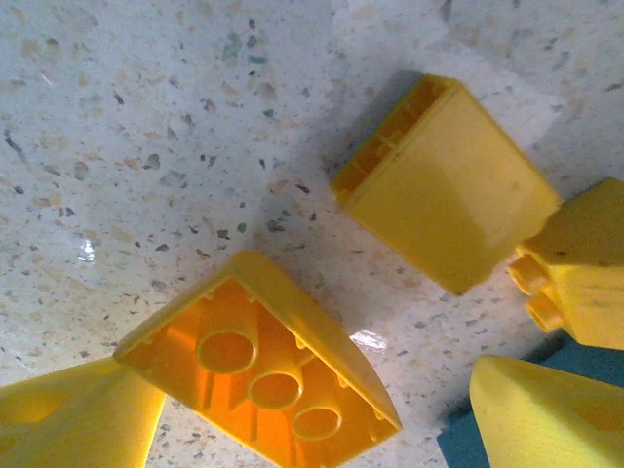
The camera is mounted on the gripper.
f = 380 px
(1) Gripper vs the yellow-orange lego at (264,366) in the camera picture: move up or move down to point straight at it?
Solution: Up.
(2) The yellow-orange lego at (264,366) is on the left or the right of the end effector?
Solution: Left.
